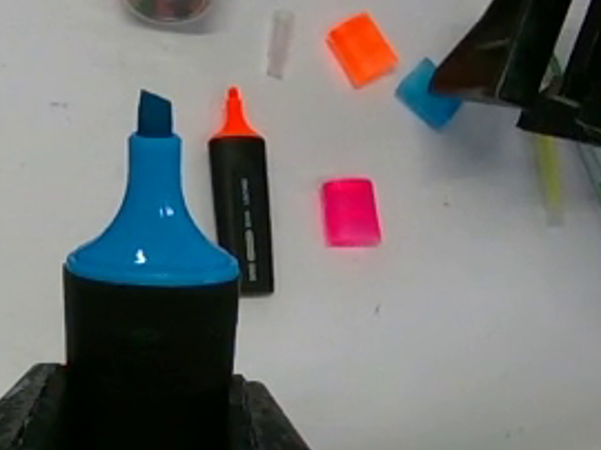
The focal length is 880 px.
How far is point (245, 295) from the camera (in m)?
0.401
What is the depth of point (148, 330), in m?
0.130
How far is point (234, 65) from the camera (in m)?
0.429
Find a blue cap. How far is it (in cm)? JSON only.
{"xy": [435, 110], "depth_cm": 44.3}
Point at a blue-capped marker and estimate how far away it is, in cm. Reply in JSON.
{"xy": [152, 288], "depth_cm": 12.8}
